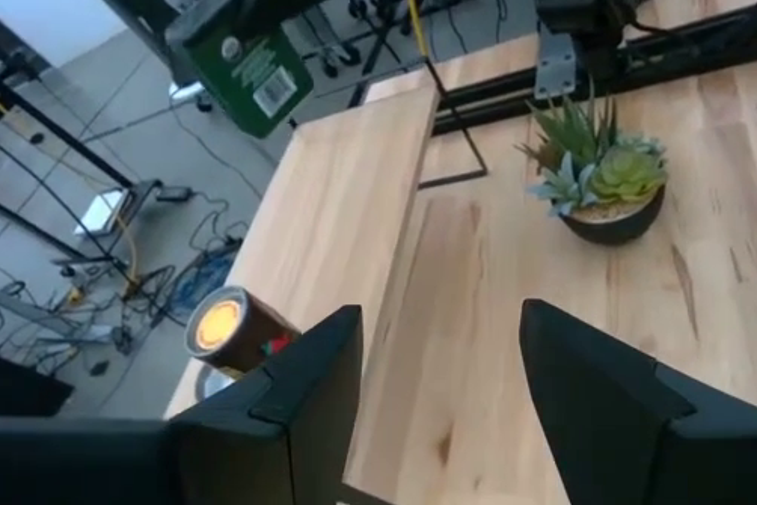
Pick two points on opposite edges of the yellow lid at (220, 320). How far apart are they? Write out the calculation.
Physical size ≈ 3.3 cm
Endpoints: (197, 344), (237, 304)
Size in the image = √((237 − 197)² + (344 − 304)²) = 57 px
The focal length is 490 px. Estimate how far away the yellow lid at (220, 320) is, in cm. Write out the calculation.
Distance from the camera = focal length × physical size ÷ size in the image = 490 × 3.3 ÷ 57 = 28.4 cm
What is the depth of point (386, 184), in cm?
46.1
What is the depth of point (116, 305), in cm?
237.7
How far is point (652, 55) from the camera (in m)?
0.59
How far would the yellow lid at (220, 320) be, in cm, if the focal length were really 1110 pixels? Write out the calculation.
Distance from the camera = focal length × physical size ÷ size in the image = 1110 × 3.3 ÷ 57 = 64.3 cm
